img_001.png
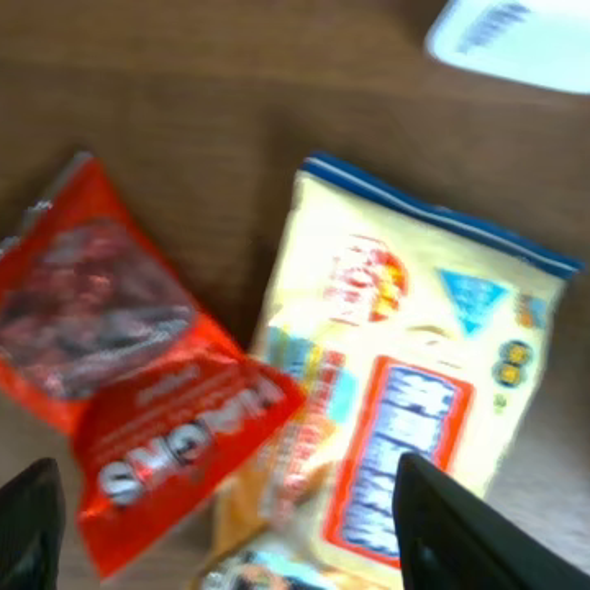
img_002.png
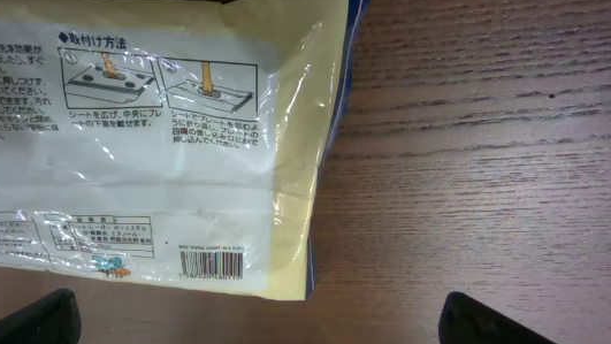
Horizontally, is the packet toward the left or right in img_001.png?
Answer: left
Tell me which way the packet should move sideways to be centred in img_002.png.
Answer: right
